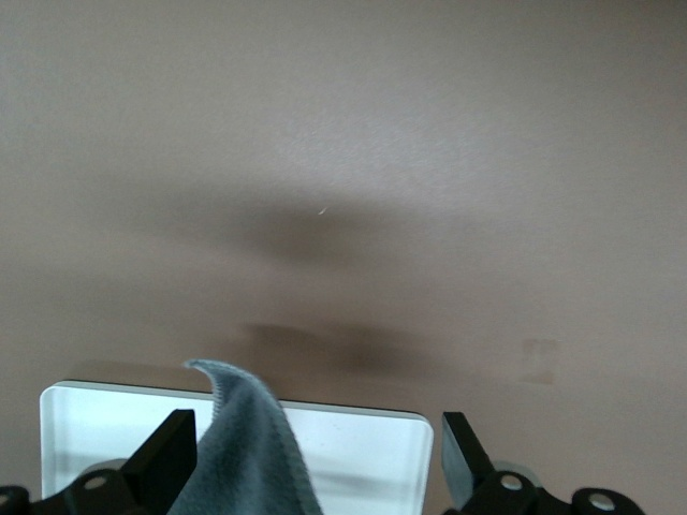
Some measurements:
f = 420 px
Sideways distance, fingertips to the white tray at x=366, y=456, in cm?
right 2
What two moves in the plane normal to the approach direction would put the TCP in line with the cloth at x=251, y=472, in cm?
left 3; down 2
Vertically, in the tool's frame, how far is it from the tool tip's line to the white tray at x=366, y=456, in cm?
down 7
